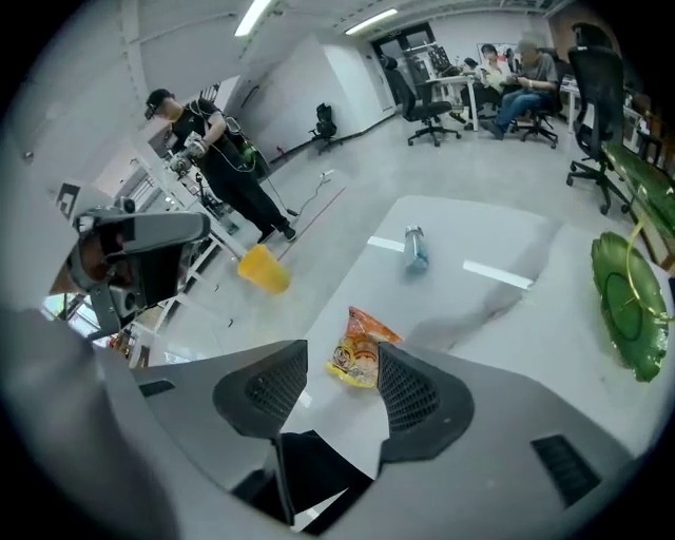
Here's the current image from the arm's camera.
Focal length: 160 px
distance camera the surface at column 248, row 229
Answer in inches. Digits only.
89
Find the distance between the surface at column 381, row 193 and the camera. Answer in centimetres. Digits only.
124
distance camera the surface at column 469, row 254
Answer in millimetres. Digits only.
223
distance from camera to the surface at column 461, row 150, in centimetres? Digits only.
117
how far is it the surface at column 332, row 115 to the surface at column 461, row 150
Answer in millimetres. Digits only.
3286
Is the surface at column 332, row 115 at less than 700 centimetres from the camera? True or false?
true
